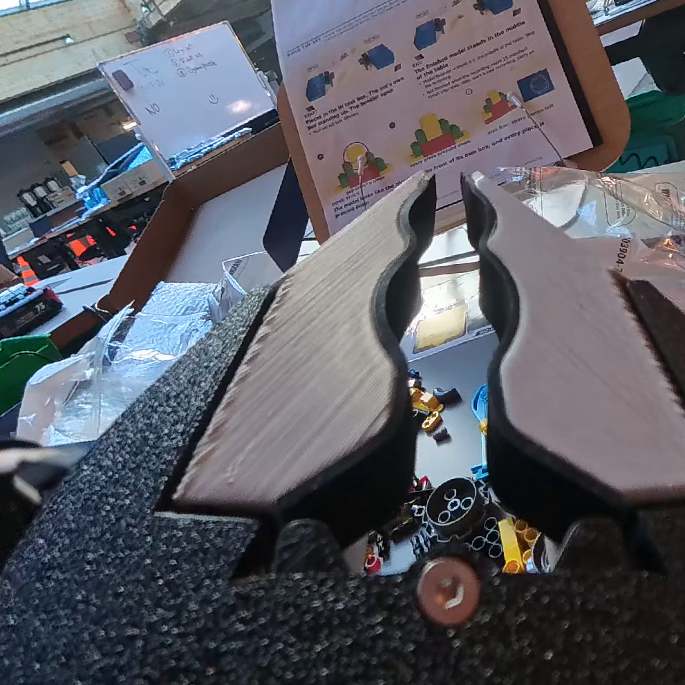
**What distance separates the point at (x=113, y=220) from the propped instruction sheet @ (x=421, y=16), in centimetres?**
406.8 centimetres

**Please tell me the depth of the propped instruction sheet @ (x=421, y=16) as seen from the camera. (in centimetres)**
51.8 centimetres

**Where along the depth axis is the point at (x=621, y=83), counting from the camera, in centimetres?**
263.5 centimetres

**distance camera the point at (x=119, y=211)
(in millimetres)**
4047 millimetres

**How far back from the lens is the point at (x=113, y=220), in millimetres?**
4201 millimetres

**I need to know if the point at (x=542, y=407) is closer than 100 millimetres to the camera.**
yep

